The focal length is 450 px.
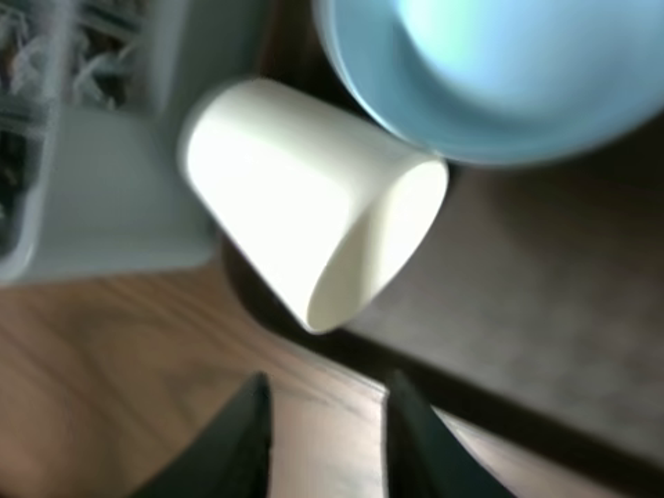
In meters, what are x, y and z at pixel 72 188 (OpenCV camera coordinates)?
(-0.091, -0.021, 0.155)

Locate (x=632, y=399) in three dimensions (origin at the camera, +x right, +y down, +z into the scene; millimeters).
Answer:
(109, 55, 164)

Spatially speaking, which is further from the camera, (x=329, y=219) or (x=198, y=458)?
(x=329, y=219)

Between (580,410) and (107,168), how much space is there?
0.201m

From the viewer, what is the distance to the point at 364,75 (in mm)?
151

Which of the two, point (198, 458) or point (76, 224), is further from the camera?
point (76, 224)

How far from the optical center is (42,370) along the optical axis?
30.8 cm

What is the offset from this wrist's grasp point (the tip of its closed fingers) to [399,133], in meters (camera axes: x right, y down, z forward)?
(0.024, -0.071, 0.049)

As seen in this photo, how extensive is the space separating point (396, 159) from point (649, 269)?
0.335 ft

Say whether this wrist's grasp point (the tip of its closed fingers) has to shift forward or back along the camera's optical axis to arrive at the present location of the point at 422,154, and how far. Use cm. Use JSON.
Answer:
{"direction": "forward", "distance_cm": 4.5}

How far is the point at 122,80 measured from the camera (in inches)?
6.56

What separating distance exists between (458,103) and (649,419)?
0.136 metres

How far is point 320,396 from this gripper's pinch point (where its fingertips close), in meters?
0.132

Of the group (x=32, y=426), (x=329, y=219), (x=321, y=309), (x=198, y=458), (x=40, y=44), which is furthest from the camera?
(x=32, y=426)

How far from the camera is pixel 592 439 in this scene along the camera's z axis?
6.73 inches

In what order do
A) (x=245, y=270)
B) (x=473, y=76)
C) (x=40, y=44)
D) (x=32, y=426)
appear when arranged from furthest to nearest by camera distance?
(x=32, y=426) > (x=40, y=44) > (x=245, y=270) > (x=473, y=76)

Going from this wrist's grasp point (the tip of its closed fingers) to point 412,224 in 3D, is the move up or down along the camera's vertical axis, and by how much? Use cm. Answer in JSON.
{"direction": "up", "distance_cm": 4.4}

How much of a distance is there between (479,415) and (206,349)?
14.4 cm

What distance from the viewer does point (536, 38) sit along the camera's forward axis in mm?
165

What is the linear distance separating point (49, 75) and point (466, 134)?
14.3 cm

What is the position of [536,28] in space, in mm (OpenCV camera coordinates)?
(75, -81, 164)

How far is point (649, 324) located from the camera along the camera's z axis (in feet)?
0.526

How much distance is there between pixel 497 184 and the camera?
177mm

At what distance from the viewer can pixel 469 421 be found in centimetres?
18.7

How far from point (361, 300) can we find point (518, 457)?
93mm

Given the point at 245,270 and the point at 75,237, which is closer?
the point at 75,237

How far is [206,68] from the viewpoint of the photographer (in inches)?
7.49
